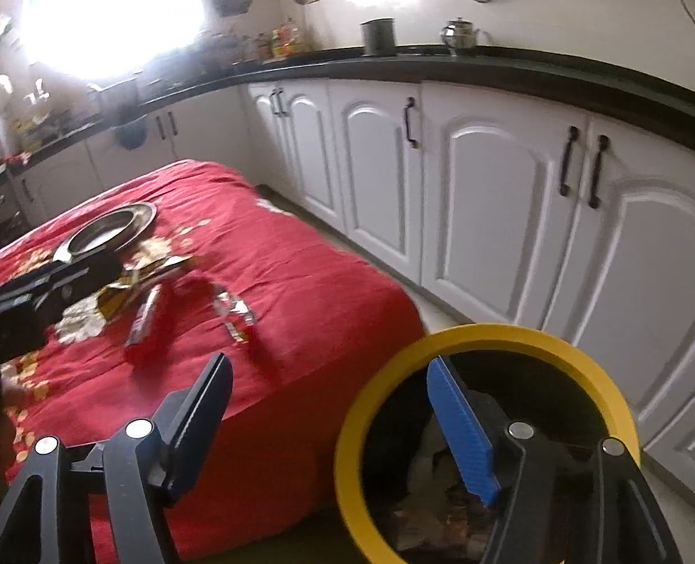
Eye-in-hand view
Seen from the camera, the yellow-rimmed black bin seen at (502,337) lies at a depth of 331 mm.
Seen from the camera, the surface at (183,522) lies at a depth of 176 mm.
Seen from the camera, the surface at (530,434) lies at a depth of 76 mm.
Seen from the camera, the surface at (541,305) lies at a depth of 675 mm.
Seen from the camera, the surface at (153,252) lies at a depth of 405 mm.
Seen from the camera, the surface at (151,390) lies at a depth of 239 mm.
